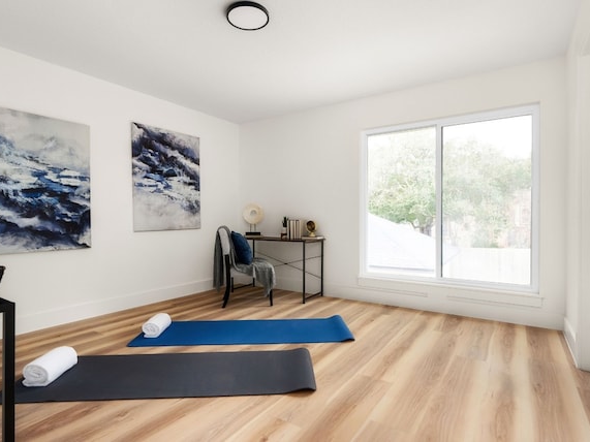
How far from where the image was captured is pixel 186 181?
14.8ft

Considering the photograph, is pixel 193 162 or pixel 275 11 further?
pixel 193 162

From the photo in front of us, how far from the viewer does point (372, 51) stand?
298 cm

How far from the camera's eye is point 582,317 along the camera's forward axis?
2313 mm

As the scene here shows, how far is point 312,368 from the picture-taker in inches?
92.0

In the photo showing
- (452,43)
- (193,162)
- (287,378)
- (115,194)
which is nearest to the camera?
(287,378)

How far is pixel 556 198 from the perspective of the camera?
10.2 ft

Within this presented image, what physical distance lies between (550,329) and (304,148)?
11.3 feet

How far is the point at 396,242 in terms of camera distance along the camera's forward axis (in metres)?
4.13

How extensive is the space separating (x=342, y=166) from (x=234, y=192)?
6.04 ft

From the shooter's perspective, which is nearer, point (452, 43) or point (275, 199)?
point (452, 43)

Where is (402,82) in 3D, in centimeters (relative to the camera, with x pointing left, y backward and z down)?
(-119, -369, -154)

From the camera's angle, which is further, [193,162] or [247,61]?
[193,162]

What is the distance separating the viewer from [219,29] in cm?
265

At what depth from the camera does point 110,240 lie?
12.3 ft

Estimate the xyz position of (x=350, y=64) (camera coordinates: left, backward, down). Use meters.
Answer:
(-0.55, -3.26, -1.53)

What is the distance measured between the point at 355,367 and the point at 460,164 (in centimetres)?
254

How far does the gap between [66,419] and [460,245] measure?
3664mm

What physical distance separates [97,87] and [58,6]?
1.32 metres

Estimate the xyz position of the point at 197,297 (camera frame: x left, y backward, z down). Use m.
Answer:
(1.29, -4.45, 1.02)

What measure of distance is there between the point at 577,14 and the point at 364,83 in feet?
6.02

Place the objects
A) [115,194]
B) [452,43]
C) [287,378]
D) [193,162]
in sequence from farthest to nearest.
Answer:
1. [193,162]
2. [115,194]
3. [452,43]
4. [287,378]

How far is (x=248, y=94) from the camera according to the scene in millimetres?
4071
